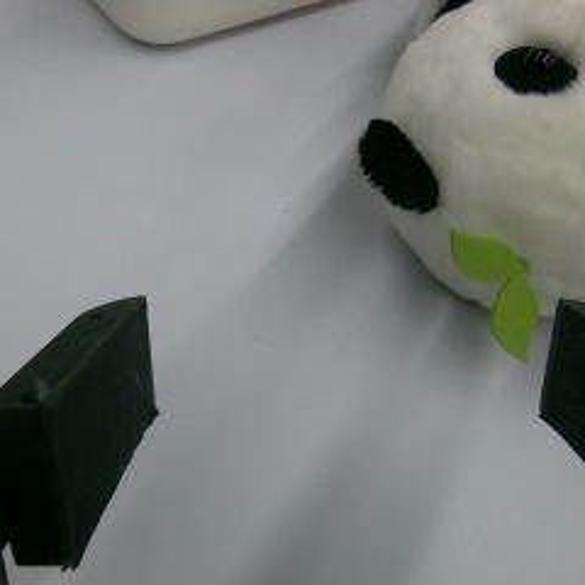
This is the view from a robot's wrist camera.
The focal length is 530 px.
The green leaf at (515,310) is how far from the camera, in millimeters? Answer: Estimated at 187 mm.
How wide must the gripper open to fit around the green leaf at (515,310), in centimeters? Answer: Around 1.7 cm, I'd say.
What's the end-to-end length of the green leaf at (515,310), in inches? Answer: Somewhere around 1.0 in.
